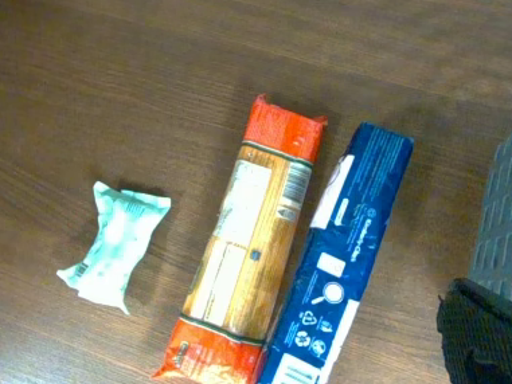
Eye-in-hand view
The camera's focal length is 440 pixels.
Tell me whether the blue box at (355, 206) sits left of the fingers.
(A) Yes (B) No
(B) No
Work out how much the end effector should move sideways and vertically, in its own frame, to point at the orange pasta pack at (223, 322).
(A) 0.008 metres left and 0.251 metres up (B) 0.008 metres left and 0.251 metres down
(B) 0.008 metres left and 0.251 metres down
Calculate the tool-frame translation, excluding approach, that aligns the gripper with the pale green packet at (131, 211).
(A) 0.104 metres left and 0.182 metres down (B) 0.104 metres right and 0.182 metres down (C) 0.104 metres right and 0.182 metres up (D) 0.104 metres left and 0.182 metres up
(A) 0.104 metres left and 0.182 metres down
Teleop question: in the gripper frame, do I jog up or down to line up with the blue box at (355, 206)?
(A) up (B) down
(B) down
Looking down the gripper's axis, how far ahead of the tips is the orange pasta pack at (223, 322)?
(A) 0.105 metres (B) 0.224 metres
(B) 0.224 metres
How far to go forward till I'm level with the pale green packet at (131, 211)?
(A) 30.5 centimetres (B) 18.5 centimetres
(A) 30.5 centimetres
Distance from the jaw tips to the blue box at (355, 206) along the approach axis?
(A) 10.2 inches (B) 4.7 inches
(A) 10.2 inches
